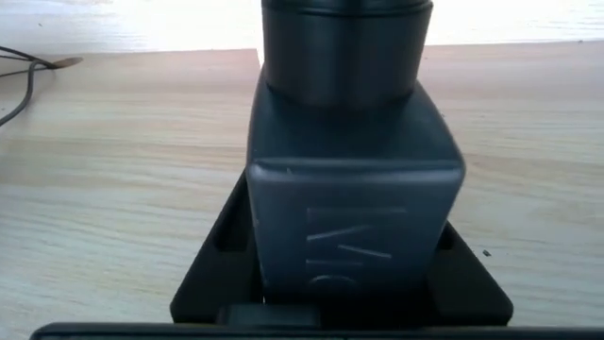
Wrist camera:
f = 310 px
Q: Can you tell how far the surface at column 531, row 219 is from the camera (inches)?
A: 6.1 inches
Q: What depth does the camera see the surface at column 197, row 51 at (inches)?
A: 16.1 inches
Q: depth of the surface at column 171, row 240
Report lengths in inches.
A: 6.8 inches
Q: Which is the far one, the surface at column 543, row 16 or the surface at column 294, row 319?
A: The surface at column 543, row 16
Q: Give me the depth of the surface at column 483, row 280. Report lengths in inches.
A: 2.9 inches
Q: Q: distance between the surface at column 52, row 124 and the surface at column 483, row 280 (inches)?
A: 14.7 inches
Q: Where along the depth axis is the surface at column 52, row 124, counting from the camera (inches)?
A: 11.8 inches
